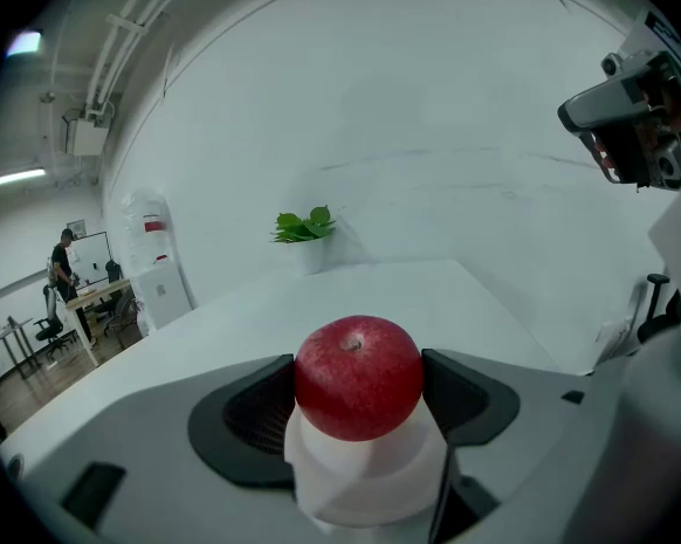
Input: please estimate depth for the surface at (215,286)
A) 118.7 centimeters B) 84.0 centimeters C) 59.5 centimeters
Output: B)
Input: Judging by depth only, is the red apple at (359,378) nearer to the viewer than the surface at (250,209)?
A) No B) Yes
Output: B)
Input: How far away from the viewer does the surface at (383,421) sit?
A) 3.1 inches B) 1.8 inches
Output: A)
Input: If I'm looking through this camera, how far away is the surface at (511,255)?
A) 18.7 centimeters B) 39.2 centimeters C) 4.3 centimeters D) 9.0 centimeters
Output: B)
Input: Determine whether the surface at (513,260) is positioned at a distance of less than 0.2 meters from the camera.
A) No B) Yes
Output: A)
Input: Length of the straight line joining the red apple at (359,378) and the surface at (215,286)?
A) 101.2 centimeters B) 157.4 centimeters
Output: A)
